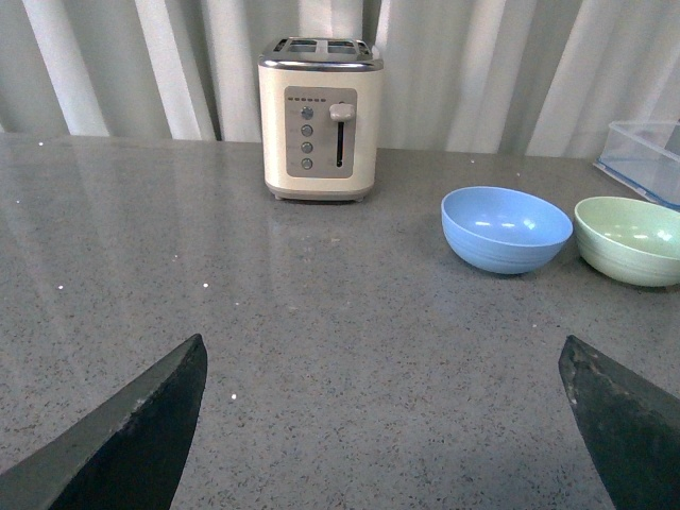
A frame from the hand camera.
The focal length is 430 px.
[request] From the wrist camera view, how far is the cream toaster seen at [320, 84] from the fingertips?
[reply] 44.4cm
